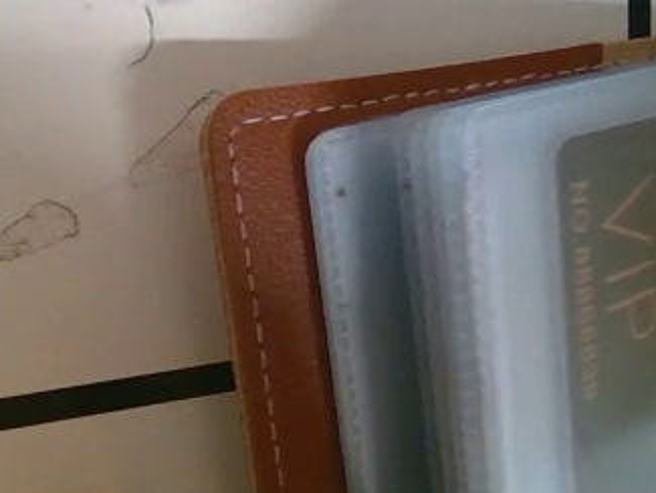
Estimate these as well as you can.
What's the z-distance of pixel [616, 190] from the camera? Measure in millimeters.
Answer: ~95 millimeters
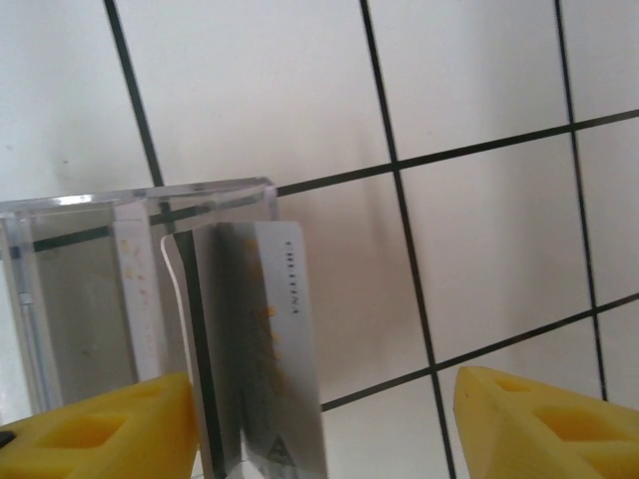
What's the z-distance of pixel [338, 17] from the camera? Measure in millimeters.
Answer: ~167 millimeters
